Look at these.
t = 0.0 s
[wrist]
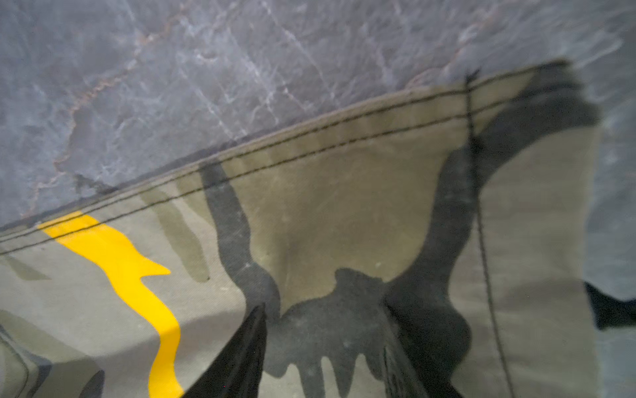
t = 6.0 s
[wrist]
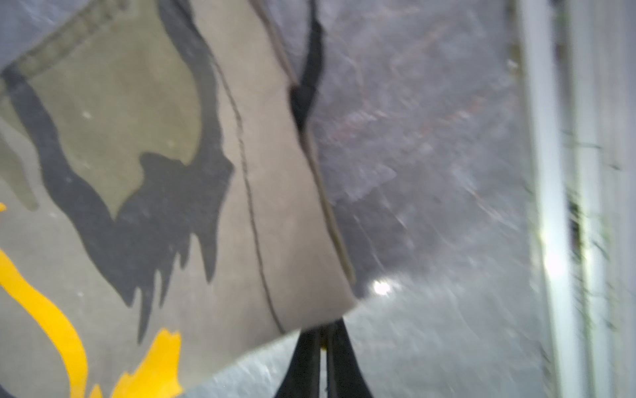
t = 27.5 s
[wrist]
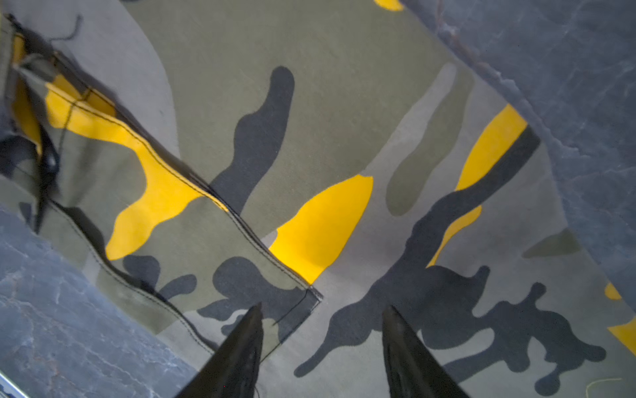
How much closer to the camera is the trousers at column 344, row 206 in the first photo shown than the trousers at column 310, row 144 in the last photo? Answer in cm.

4.2 cm

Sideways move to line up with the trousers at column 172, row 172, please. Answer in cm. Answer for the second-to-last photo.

left by 6.0 cm

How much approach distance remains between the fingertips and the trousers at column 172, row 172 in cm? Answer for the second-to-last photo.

around 2.5 cm

